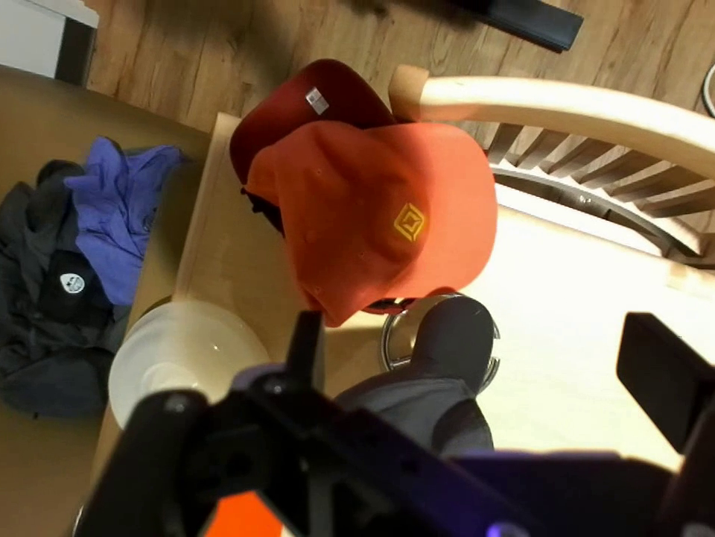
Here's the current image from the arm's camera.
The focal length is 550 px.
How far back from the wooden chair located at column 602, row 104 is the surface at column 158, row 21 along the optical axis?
~974 millimetres
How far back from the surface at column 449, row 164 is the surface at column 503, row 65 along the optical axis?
~739 millimetres
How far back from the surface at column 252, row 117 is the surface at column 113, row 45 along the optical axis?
~866 millimetres
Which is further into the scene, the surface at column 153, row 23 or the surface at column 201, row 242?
the surface at column 153, row 23
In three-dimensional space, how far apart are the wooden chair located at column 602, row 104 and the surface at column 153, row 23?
~1318 millimetres
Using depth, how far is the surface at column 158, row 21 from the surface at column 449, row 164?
~1193 millimetres
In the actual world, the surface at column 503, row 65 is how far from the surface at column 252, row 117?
~892 millimetres
